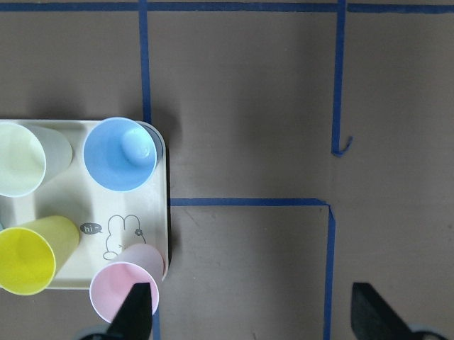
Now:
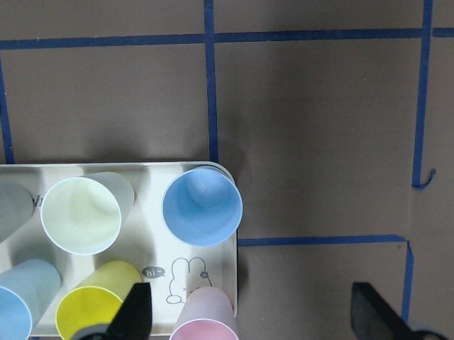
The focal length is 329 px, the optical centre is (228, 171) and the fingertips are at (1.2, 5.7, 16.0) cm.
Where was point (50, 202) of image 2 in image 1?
out of view
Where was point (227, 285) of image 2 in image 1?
[160, 243]
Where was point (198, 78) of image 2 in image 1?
[132, 43]
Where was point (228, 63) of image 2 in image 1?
[159, 30]
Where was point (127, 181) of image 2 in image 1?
[65, 138]
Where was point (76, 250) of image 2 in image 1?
[6, 193]
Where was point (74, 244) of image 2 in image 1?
[5, 188]
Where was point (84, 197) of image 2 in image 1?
[25, 151]
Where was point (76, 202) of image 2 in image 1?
[14, 154]
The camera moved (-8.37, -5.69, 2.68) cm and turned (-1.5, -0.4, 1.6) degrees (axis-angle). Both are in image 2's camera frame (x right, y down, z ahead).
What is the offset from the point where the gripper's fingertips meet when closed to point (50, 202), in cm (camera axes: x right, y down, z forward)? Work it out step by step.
Same point in image 1: out of view, so can't triangulate
Depth by eye ≈ 30.2 cm
Right of the camera = (x − centre x) × depth / focal length = (50 − 228) × 30.2 / 329 = -16.3 cm
Down from the camera = (y − centre y) × depth / focal length = (202 − 171) × 30.2 / 329 = 2.8 cm
Offset = (right, down, depth) − fingertips = (-16.3, 2.8, 30.2) − (1.2, 5.7, 16.0) = (-17.5, -2.9, 14.2) cm
Between the fingers? no
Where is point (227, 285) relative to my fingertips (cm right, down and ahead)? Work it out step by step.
Same point in image 1: (160, 243)
Lens distortion: small
Without the rotation = (160, 243) rotated by (1.5, 0.4, -1.6) degrees = (165, 236)
Disparity in x = 165 − 227 = -62 px
Pixels from centre = 165 − 228 = -63 px
Depth = (focal length × move right − pixels from centre × move ahead) / disparity = (329 × (-8.37) − (-63) × 2.68) / (-62) = (-2753.73 − (-168.84)) / (-62) = -2584.89 / (-62) = 41.7 cm
Right of the camera = (x − centre x) × depth / focal length = (227 − 228) × 41.7 / 329 = -0.1 cm
Down from the camera = (y − centre y) × depth / focal length = (285 − 171) × 41.7 / 329 = 14.4 cm
Offset = (right, down, depth) − fingertips = (-0.1, 14.4, 41.7) − (1.2, 5.7, 16.0) = (-1.3, 8.7, 25.7) cm
Between the fingers? no
